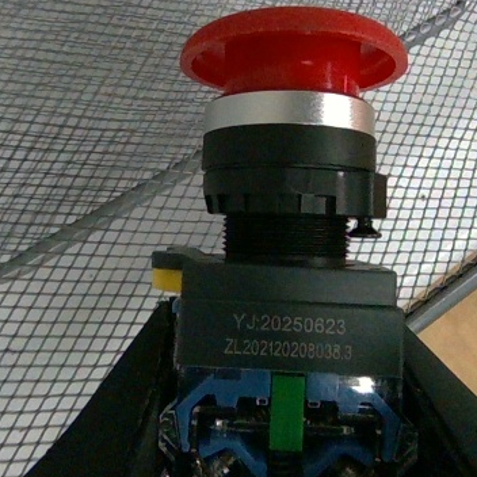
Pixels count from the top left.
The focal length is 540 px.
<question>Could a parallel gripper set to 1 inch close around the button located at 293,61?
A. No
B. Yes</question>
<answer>B. Yes</answer>
